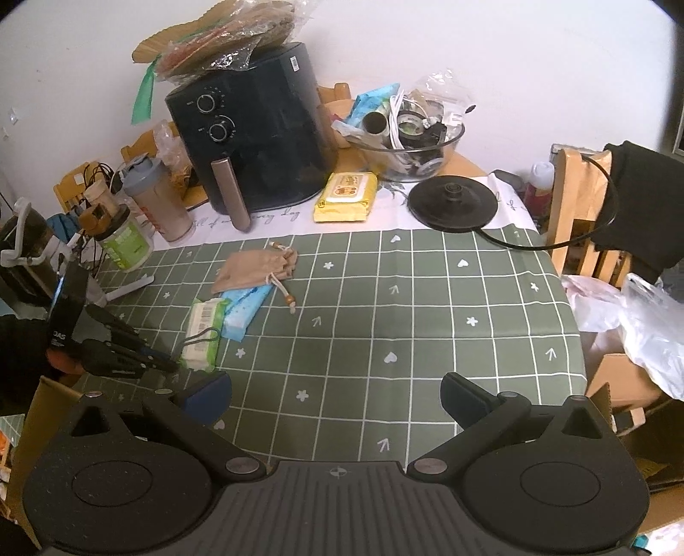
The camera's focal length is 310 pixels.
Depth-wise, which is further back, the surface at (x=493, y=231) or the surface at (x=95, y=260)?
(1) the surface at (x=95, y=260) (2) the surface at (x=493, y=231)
1
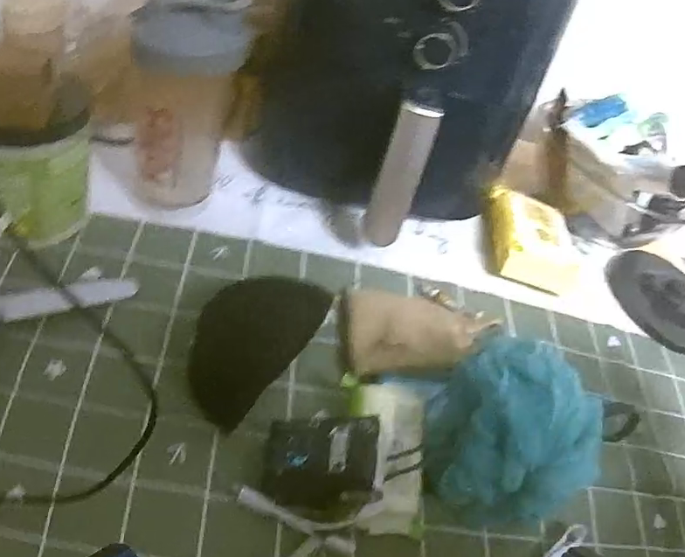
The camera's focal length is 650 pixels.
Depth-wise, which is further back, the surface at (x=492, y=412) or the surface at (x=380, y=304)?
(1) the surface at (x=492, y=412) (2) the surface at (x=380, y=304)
2
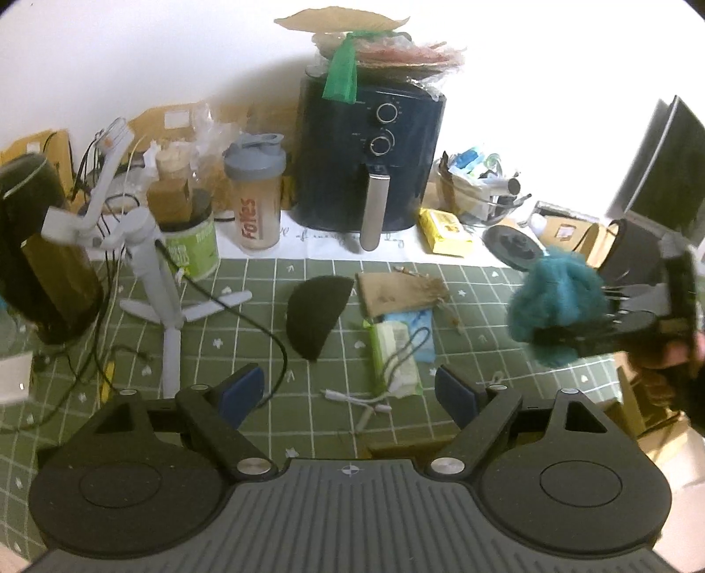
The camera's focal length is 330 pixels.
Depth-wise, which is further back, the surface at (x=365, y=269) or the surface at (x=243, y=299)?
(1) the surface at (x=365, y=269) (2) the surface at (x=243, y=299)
1
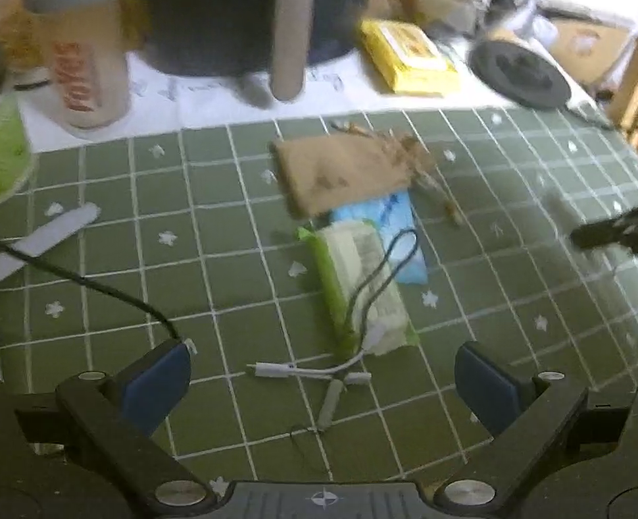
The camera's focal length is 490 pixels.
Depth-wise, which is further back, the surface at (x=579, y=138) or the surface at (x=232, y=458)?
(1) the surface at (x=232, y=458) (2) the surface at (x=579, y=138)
2
